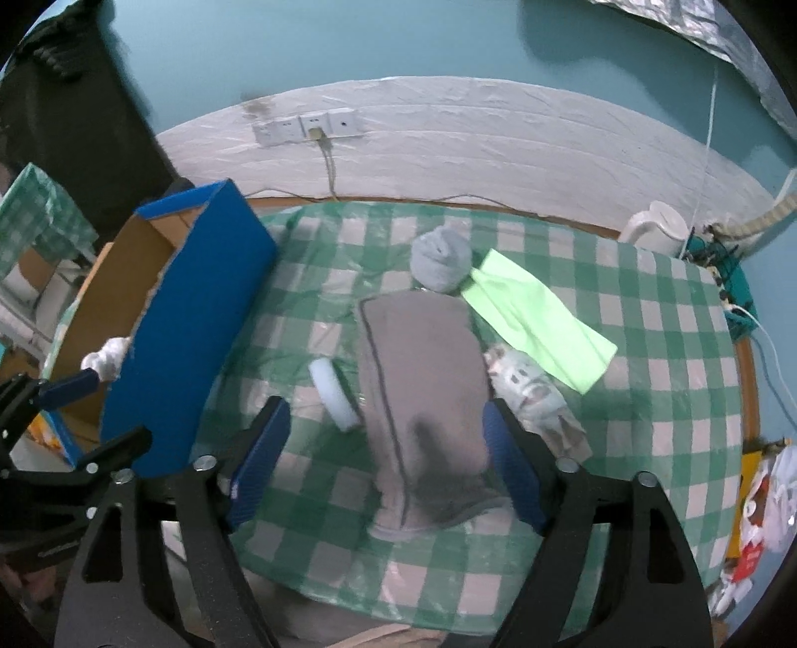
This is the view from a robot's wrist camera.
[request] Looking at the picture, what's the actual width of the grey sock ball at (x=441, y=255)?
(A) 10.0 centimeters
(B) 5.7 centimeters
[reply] (B)
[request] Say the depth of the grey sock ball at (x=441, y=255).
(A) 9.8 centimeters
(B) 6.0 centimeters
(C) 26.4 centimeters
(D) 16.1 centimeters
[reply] (C)
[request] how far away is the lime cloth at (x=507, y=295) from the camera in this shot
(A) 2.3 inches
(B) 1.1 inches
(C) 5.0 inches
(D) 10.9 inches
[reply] (D)
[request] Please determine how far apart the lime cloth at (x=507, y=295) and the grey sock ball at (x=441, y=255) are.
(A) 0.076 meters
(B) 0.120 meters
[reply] (A)
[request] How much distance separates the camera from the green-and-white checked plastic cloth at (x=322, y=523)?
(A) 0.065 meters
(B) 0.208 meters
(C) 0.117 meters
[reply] (B)
